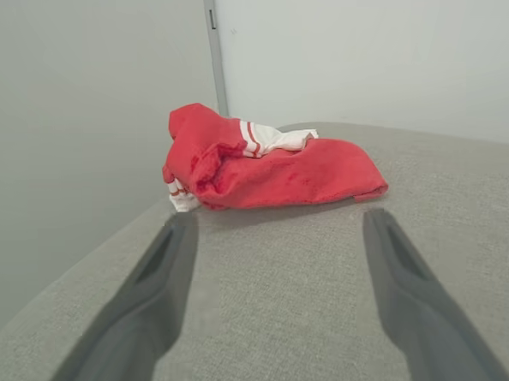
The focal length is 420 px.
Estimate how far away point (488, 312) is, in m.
0.259
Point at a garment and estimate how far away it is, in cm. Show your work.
Position in the image: (238, 165)
Edge pixels: (166, 158), (360, 148)
Apparent span = sqrt((360 - 166)^2 + (158 - 148)^2) = 194 px
Actual span ≈ 18.0 cm
Depth = focal length * actual span / apparent span = 420 * 18.0 / 194 = 39.0 cm
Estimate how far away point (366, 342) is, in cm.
25.1
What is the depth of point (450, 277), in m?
0.286
